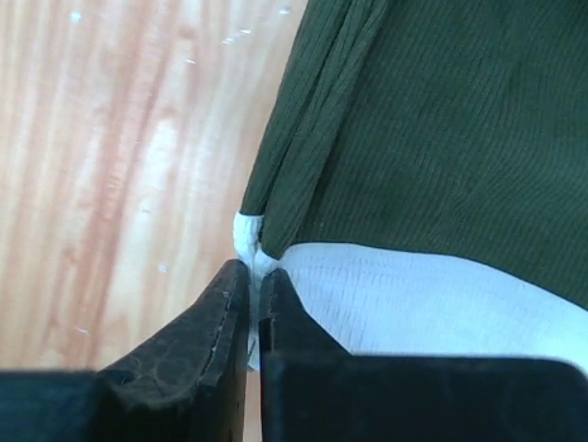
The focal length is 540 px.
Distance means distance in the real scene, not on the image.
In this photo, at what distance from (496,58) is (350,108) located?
0.043 metres

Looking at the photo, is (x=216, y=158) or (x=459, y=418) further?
(x=216, y=158)

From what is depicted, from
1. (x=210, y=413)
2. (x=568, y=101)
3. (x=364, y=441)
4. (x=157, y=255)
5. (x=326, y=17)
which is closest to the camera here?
(x=364, y=441)

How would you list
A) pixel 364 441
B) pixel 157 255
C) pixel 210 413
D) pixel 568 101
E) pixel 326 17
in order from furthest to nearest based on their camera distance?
pixel 157 255 > pixel 568 101 > pixel 326 17 > pixel 210 413 > pixel 364 441

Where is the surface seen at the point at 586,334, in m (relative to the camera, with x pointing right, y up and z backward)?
(0.094, -0.037, -0.177)

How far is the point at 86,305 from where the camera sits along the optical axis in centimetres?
18.9

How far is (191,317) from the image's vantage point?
105 millimetres

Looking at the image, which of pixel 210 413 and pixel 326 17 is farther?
pixel 326 17

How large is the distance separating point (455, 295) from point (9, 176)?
151 millimetres

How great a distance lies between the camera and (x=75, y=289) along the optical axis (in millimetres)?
188

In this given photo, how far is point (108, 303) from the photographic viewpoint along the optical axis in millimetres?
189

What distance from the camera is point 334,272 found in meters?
0.168

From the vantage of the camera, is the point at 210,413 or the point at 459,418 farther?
the point at 210,413

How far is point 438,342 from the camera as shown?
0.172 meters

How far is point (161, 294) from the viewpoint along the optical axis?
18.7cm

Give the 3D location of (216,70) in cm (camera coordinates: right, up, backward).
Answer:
(-2.4, 4.6, -16.5)

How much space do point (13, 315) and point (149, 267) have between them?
5.5 centimetres

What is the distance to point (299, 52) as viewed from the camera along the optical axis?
0.447 feet

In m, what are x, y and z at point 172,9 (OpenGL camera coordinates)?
(-0.037, 0.064, -0.161)

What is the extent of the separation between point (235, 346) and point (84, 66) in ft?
0.373

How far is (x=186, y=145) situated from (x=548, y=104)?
108 mm

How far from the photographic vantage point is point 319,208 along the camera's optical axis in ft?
0.522

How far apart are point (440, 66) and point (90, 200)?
11.8cm
